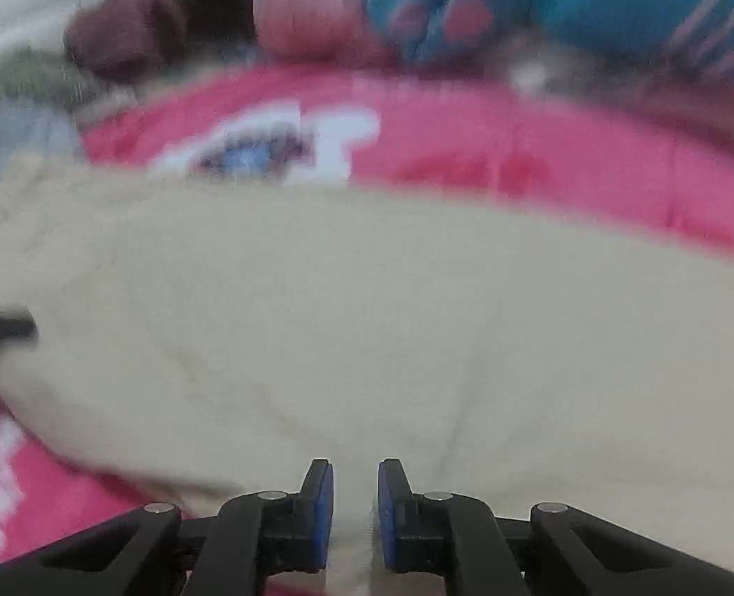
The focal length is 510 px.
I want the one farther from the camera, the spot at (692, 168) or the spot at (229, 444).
spot at (692, 168)
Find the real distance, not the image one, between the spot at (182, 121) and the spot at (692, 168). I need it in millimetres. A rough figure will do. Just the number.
557
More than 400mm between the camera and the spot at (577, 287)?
no
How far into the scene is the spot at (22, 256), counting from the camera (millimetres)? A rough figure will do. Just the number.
352
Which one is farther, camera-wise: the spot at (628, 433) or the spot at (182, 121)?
spot at (182, 121)
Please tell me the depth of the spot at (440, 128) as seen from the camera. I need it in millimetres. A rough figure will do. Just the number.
469
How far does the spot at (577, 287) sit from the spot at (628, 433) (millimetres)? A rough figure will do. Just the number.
91
